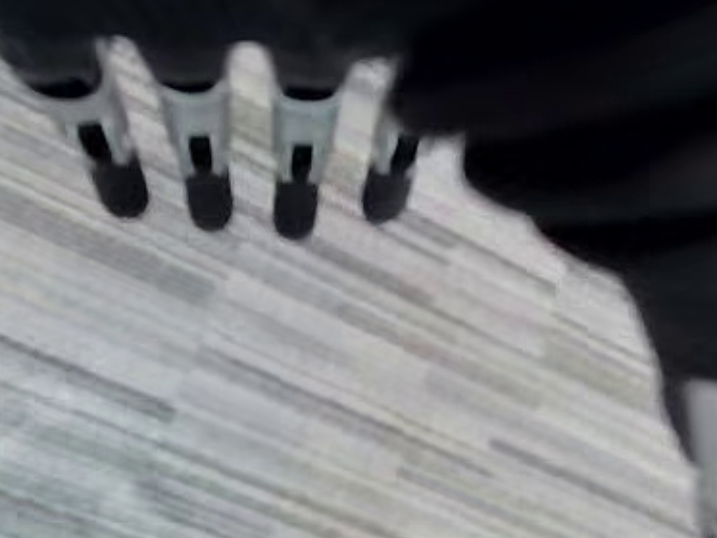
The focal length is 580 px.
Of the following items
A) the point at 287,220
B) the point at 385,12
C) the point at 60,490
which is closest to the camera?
the point at 385,12

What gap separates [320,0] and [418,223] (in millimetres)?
539

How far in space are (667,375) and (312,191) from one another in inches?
4.35

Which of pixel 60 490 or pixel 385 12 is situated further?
pixel 60 490

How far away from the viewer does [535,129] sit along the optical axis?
99 mm

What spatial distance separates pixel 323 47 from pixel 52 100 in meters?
0.07

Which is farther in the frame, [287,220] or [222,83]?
[287,220]

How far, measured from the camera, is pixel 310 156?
0.17m

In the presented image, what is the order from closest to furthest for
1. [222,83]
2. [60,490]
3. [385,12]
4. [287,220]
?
1. [385,12]
2. [222,83]
3. [287,220]
4. [60,490]

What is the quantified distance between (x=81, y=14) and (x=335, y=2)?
3.8cm

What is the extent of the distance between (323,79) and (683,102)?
0.07 meters

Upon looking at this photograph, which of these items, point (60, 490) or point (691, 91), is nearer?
point (691, 91)

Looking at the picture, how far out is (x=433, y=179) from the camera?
64.4cm

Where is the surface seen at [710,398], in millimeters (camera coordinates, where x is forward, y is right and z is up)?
(133, 76, -29)

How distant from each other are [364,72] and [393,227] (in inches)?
6.79

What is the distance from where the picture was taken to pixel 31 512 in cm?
44.3

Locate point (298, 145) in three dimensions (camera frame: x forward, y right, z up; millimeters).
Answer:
(168, -18, 35)

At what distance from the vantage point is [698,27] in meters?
0.08

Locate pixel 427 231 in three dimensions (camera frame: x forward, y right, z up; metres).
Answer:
(0.628, 0.071, 0.038)

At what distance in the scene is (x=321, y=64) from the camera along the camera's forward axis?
0.382 feet

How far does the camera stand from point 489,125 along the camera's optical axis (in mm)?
98

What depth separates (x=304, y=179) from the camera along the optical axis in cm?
18.2

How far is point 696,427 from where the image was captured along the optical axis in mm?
143
